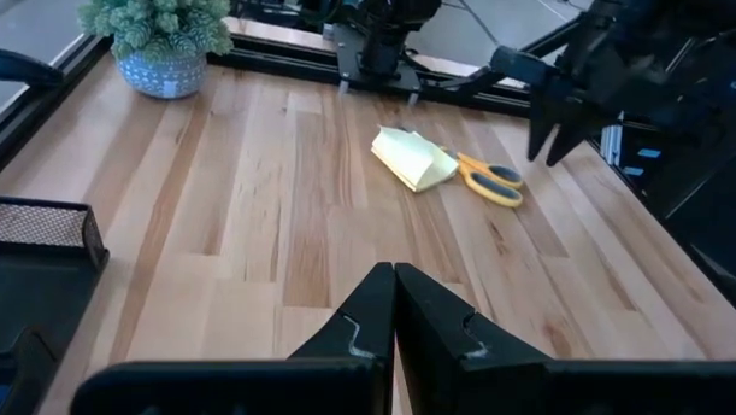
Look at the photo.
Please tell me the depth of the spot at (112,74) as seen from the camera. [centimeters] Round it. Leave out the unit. 48
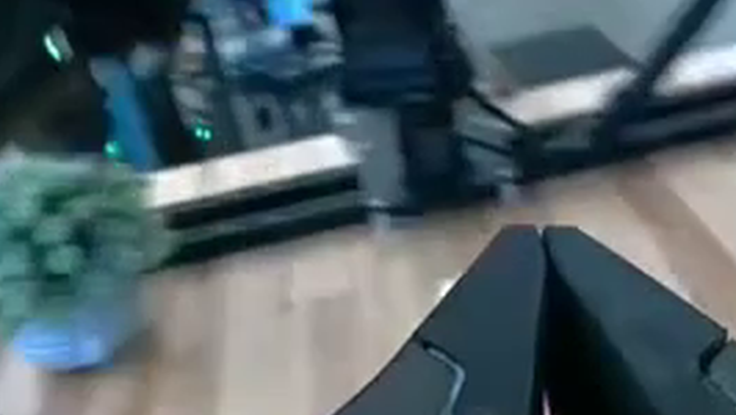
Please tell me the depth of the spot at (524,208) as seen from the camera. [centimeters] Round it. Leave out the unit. 74
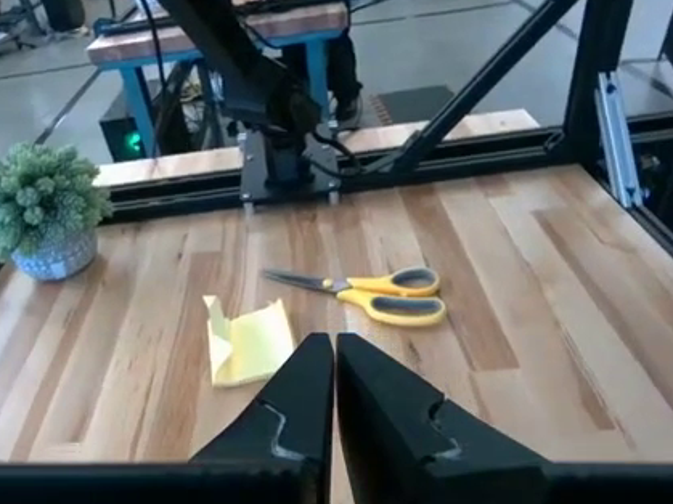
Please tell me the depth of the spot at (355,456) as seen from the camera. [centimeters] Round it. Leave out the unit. 9
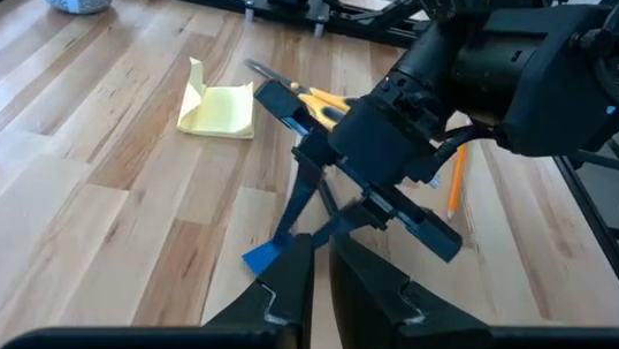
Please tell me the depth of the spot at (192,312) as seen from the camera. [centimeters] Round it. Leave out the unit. 26
